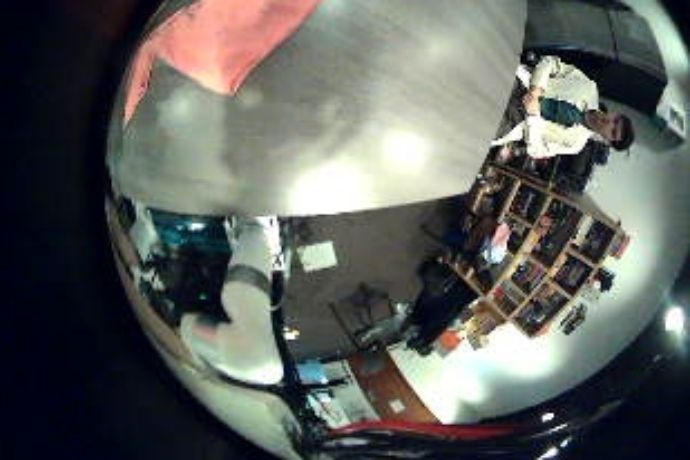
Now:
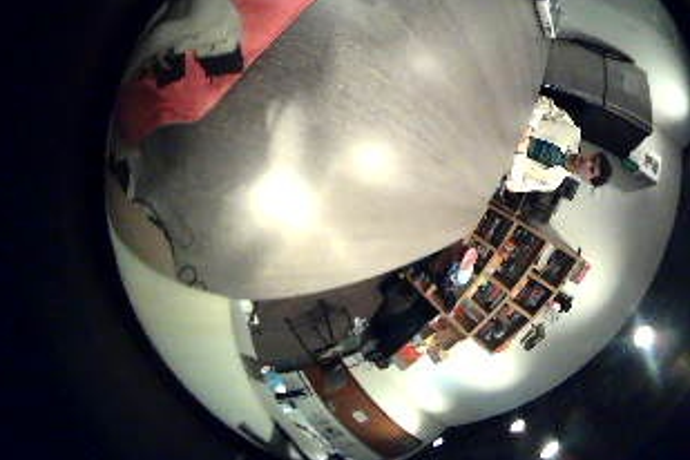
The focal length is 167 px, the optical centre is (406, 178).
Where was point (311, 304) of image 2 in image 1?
[352, 289]
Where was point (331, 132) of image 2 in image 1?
[310, 98]
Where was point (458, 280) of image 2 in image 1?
[492, 258]
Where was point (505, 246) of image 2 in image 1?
[542, 222]
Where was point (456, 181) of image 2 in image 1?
[424, 128]
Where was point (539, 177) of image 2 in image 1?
[560, 139]
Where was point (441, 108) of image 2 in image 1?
[382, 72]
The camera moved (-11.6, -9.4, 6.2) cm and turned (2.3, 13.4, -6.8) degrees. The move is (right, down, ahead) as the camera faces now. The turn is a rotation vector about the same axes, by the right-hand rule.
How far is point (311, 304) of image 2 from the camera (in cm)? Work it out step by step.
Same point in image 1: (352, 289)
Lens distortion: too large to triangulate
Estimated depth ≈ 124.8 cm
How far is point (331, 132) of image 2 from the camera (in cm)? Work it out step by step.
Same point in image 1: (310, 98)
Lens distortion: too large to triangulate
Estimated depth ≈ 11.9 cm
